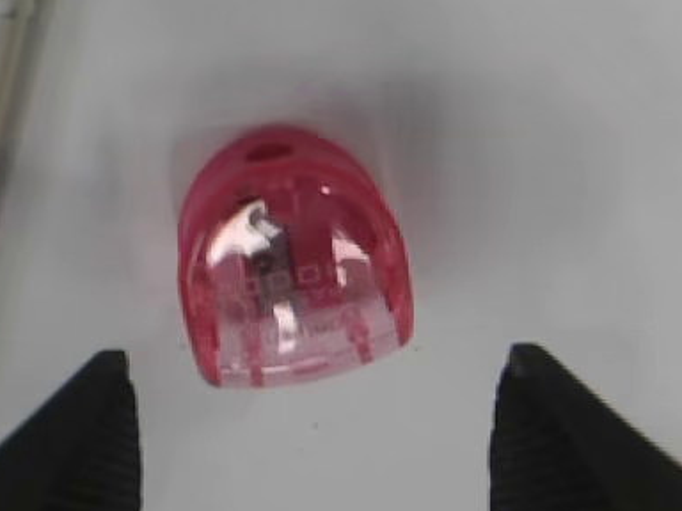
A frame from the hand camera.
### remaining gripper advance to the sharpener at x=297, y=259 (centimetres)? Roughly is fine.
2 cm

